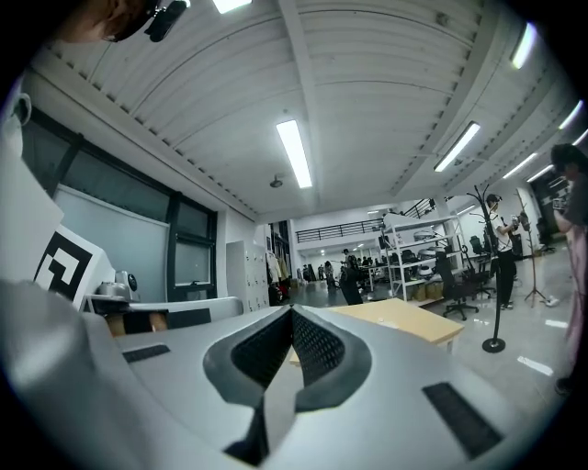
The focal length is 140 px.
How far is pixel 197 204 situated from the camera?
2.258m

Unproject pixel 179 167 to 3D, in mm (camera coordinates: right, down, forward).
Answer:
(-1524, -946, 1455)

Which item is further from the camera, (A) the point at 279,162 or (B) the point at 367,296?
(B) the point at 367,296

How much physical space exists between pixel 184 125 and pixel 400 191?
12.987 ft

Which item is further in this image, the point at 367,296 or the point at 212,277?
the point at 367,296

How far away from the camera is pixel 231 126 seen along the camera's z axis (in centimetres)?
125.8

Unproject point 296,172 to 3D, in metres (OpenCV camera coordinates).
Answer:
(0.044, -0.862, 1.731)

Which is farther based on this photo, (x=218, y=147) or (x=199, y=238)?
(x=199, y=238)

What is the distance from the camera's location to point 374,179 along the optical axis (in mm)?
2495

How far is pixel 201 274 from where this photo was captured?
85.62 inches

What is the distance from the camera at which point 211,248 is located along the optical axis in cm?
241.2

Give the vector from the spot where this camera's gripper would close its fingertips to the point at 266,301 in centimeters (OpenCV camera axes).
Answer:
(-53.9, 129.2, 264.9)

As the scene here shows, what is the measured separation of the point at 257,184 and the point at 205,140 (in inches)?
46.07

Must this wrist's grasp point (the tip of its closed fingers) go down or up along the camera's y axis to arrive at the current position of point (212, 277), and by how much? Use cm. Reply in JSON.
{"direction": "down", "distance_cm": 67.7}

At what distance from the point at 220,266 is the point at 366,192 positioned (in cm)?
351.1

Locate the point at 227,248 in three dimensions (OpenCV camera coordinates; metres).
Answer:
(-1.180, 0.193, 2.376)

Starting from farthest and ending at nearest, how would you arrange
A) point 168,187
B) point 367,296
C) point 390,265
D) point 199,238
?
point 367,296 > point 390,265 > point 199,238 > point 168,187

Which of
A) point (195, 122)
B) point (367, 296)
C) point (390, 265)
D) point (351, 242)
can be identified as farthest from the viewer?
point (351, 242)

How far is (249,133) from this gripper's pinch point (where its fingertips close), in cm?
190.7

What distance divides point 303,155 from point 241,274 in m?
1.988

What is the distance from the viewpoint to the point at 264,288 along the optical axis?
274.1 cm

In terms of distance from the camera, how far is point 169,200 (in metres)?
1.759

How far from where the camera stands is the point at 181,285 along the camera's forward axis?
5.641 feet

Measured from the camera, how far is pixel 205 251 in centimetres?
233.4

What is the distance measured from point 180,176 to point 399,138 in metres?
3.153

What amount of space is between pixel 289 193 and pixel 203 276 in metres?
2.334

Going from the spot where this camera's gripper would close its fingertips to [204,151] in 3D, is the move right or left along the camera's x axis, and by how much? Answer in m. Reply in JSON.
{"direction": "left", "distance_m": 1.182}
